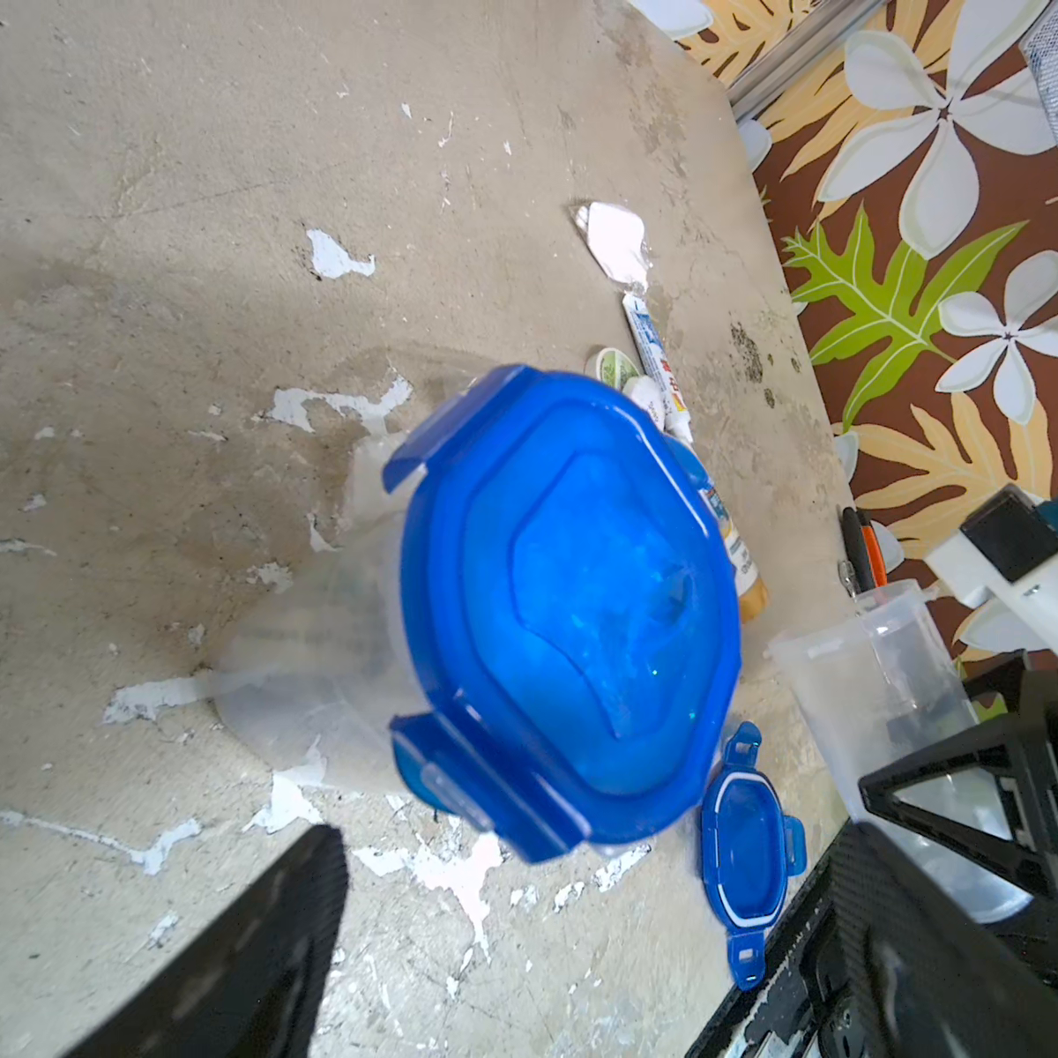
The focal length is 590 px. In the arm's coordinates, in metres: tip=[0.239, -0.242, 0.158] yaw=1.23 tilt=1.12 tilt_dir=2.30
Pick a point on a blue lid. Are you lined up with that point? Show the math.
Blue lid: pixel (563, 603)
Where the gripper would land, going straight down: (601, 858)
Error right in the image ~ -0.011 m
Error up in the image ~ 0.037 m
Image right, in the arm's axes = (cos(yaw), sin(yaw)) = (cos(1.23), sin(1.23)) = (0.334, 0.942)
Image up, in the arm's axes = (-sin(yaw), cos(yaw)) = (-0.942, 0.334)
Move = error right * image right + error up * image up = -0.011 * (0.334, 0.942) + 0.037 * (-0.942, 0.334) = (-0.039, 0.002) m
Target = tip + move = (0.239, -0.242) + (-0.039, 0.002) = (0.200, -0.240) m
Distance to move = sqrt((-0.039)**2 + 0.002**2) = 0.039 m
Lined up (within 0.02 m)? 0.039 >= 0.02, so no
